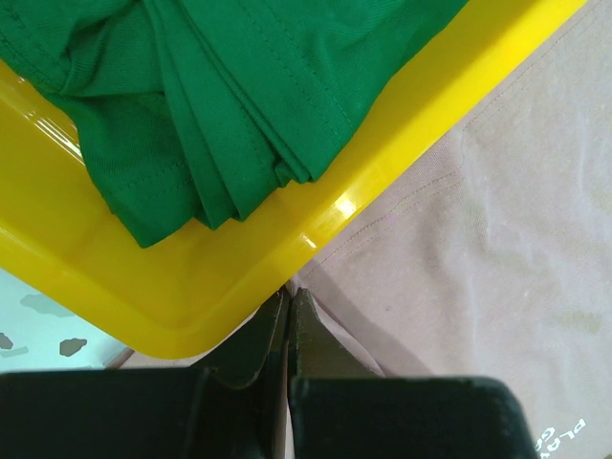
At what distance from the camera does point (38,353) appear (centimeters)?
16.8
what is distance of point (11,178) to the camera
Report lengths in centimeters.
10.6
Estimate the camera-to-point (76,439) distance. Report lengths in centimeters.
3.0
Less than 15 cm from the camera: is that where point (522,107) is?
no
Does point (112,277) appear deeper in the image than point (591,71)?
no
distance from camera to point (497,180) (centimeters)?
20.6
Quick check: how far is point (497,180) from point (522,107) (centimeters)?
3.9
